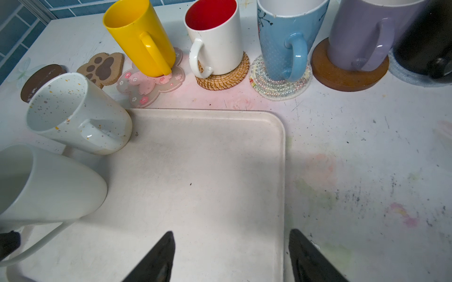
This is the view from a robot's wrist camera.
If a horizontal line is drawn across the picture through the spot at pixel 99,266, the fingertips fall above it.
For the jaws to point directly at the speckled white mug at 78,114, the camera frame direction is up.
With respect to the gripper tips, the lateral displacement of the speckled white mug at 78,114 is 189mm to the left.
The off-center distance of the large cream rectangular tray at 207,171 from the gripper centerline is 32mm to the left.
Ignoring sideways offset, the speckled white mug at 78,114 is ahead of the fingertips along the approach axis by 130mm.
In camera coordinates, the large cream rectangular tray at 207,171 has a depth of 238mm.
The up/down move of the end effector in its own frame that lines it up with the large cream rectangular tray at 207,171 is 50mm down.
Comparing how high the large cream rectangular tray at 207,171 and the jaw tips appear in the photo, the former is higher.
